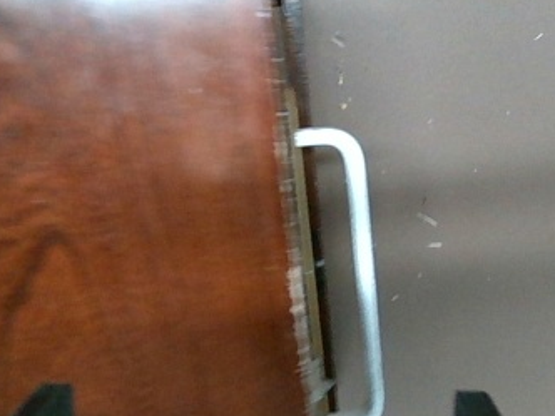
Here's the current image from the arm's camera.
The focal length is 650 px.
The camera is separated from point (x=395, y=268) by 489 mm.
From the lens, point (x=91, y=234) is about 271 mm away.
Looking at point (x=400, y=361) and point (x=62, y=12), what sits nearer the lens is point (x=62, y=12).
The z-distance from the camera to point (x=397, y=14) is 445 mm.
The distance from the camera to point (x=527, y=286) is 490 mm.
